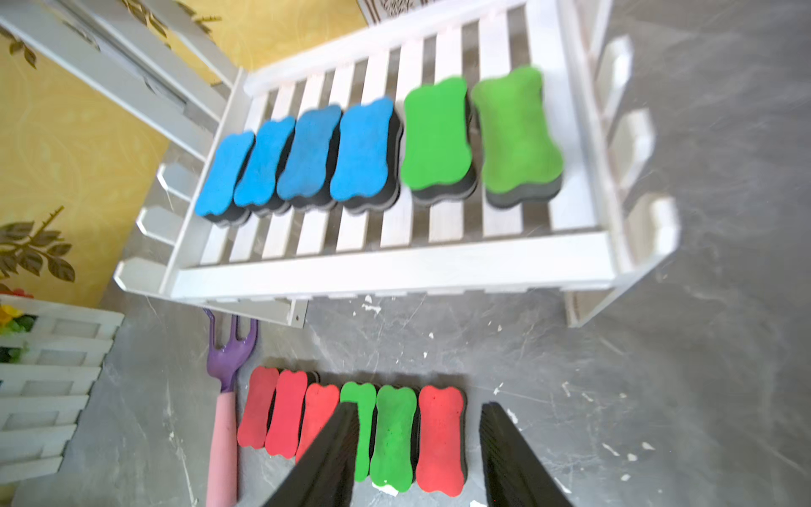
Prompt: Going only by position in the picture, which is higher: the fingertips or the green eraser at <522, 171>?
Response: the green eraser at <522, 171>

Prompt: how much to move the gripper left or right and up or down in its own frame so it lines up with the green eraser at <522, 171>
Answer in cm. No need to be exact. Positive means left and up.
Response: -5, 6

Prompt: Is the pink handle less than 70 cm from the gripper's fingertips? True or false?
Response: true

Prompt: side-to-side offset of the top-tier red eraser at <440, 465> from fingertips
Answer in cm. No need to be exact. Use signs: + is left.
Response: -2

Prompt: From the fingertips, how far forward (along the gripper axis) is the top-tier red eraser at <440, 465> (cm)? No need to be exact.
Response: 7

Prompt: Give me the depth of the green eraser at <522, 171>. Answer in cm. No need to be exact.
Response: 14

